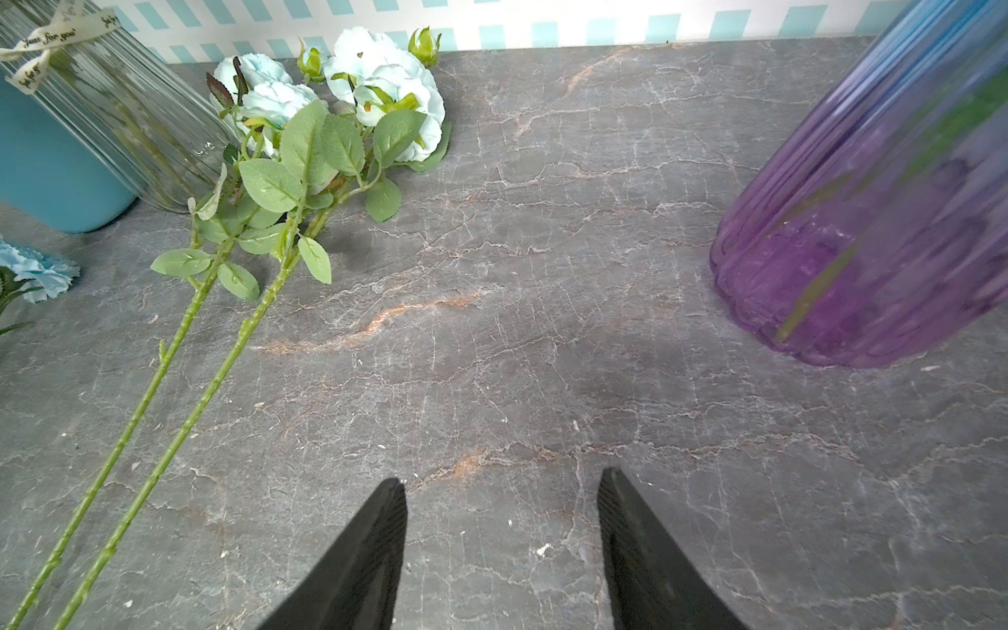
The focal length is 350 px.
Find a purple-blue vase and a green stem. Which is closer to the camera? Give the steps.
Purple-blue vase: at (859, 252), depth ≈ 15.0 cm
Green stem: at (166, 355), depth ≈ 26.4 cm
Depths: 15.0 < 26.4
Answer: purple-blue vase
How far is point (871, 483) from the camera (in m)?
0.171
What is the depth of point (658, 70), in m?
0.328
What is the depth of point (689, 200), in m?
0.259
